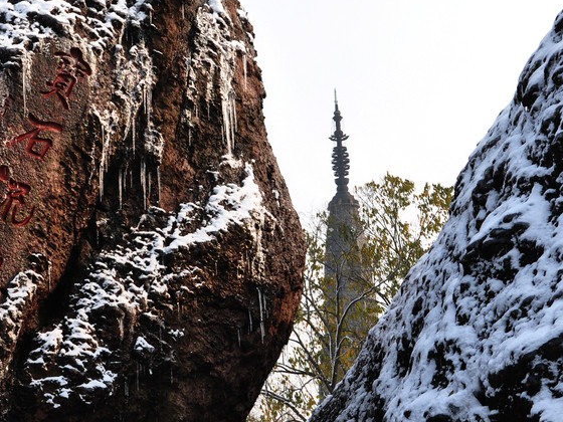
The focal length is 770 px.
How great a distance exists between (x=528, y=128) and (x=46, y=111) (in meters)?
3.18

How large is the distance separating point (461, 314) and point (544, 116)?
100cm

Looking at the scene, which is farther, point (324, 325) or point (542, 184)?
point (324, 325)

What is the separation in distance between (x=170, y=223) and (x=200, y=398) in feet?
4.19

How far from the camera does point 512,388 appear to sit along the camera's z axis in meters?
3.02

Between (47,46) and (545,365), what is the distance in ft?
12.9

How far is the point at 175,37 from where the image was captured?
5.95m

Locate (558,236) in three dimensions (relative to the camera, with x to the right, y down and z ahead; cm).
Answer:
(112, 10, 326)

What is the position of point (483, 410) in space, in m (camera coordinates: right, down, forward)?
(0.79, 0.78, 3.16)

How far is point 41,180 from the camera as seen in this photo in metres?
5.21

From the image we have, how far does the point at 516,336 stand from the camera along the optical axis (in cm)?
315

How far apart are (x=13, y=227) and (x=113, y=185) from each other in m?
0.81

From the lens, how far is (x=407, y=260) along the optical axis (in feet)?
45.1

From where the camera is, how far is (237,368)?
5830 mm

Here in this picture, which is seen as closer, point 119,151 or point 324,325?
point 119,151

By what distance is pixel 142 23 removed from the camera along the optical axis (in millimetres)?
5771

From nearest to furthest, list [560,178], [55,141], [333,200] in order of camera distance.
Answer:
[560,178] → [55,141] → [333,200]

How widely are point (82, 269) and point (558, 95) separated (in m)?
3.32

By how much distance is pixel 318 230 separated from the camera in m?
14.7

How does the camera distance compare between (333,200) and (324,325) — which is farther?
(333,200)

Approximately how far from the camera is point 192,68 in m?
5.99

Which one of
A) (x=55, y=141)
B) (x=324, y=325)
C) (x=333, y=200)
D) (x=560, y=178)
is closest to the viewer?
(x=560, y=178)

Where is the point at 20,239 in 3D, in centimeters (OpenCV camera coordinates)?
(-175, 19, 511)
